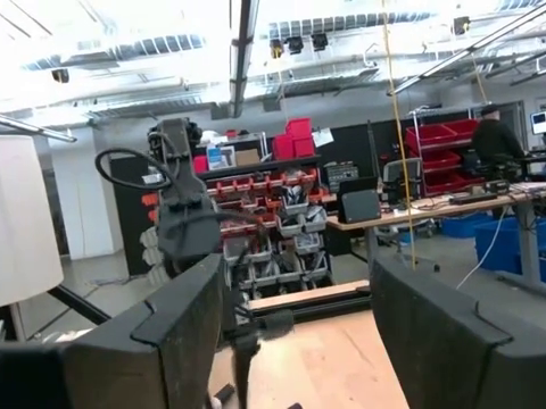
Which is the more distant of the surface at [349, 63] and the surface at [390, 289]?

surface at [349, 63]

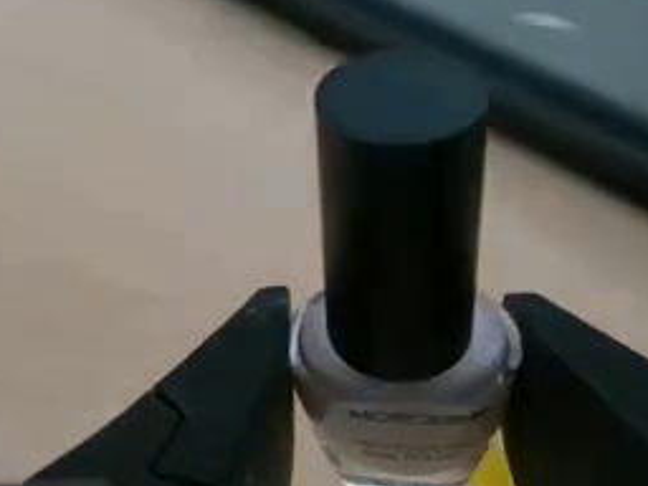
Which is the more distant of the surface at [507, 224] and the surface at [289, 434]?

surface at [507, 224]

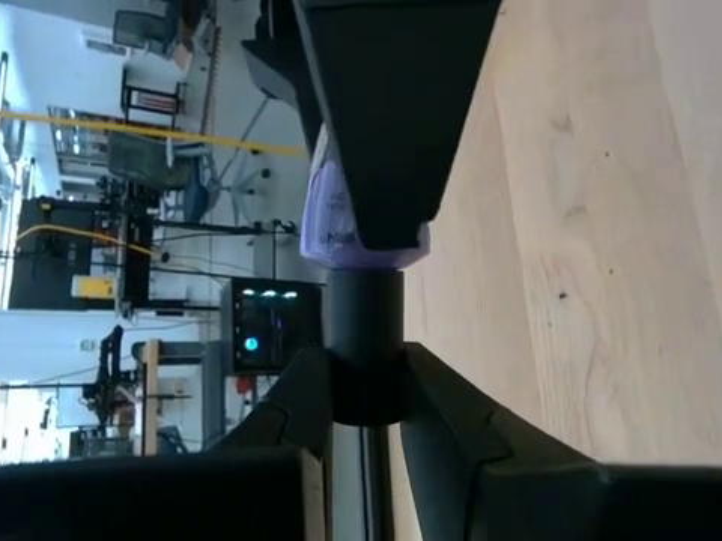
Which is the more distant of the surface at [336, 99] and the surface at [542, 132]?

surface at [542, 132]

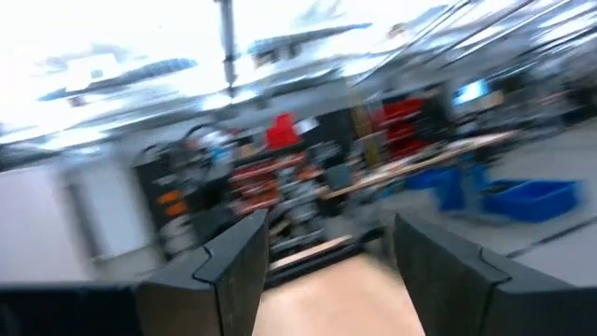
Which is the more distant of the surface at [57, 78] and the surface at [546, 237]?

surface at [57, 78]

